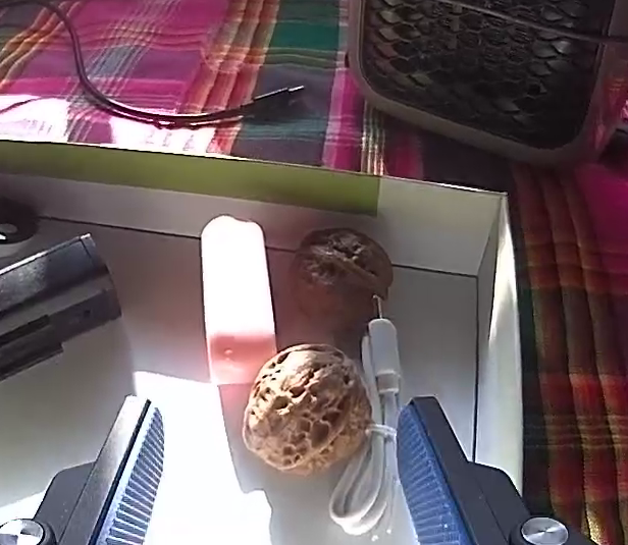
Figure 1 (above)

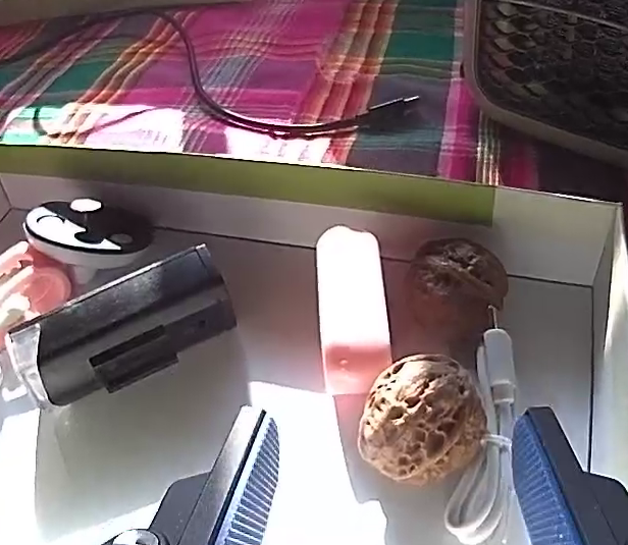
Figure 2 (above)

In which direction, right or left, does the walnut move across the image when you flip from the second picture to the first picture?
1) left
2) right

1) left

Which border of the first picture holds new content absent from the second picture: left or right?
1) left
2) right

2) right

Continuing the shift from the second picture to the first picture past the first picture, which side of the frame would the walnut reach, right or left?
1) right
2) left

2) left

